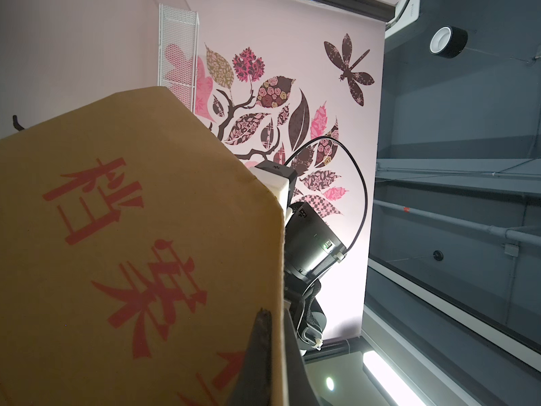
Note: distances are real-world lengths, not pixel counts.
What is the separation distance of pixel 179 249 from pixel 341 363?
92.0 centimetres

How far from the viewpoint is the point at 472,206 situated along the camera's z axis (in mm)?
2226

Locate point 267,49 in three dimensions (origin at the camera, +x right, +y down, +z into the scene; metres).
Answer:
(-0.009, -0.396, 0.611)

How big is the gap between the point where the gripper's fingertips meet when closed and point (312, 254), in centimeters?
13.0

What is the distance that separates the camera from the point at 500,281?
206.8cm

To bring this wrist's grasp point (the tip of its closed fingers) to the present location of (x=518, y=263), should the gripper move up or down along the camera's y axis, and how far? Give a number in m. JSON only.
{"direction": "down", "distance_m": 0.426}

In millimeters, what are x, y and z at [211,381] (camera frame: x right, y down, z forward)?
(-21, 58, 81)

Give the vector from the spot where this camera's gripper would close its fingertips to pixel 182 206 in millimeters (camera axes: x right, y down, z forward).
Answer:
(-43, -46, 14)

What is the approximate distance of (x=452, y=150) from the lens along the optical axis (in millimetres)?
2412

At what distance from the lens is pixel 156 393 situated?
8.0 cm

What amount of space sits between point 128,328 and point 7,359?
0.042m

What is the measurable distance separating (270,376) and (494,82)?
3.069 meters

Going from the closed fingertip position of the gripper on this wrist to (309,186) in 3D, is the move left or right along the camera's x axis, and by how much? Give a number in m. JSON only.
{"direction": "right", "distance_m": 0.122}

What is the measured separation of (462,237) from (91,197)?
3038 millimetres

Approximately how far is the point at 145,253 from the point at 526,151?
2845 millimetres

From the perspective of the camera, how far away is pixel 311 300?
251mm

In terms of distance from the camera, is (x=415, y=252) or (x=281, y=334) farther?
(x=415, y=252)

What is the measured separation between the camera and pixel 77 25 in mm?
474

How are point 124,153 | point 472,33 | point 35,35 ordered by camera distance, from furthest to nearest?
1. point 472,33
2. point 35,35
3. point 124,153

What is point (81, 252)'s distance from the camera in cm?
9.6

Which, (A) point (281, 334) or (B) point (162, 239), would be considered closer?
(A) point (281, 334)

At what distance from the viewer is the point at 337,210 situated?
2.465 feet

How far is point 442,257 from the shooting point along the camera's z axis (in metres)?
2.541

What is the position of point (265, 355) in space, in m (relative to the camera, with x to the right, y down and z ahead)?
(-0.002, 0.044, 0.071)

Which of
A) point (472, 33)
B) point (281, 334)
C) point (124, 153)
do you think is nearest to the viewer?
point (281, 334)

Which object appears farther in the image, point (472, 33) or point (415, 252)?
point (415, 252)

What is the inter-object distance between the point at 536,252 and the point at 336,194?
2.244 meters
